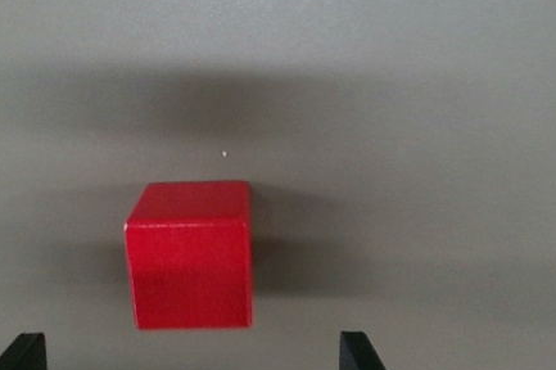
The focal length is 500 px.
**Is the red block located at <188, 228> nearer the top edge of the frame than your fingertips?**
yes

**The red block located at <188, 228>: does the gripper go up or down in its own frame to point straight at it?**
up

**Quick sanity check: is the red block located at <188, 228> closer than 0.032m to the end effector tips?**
no

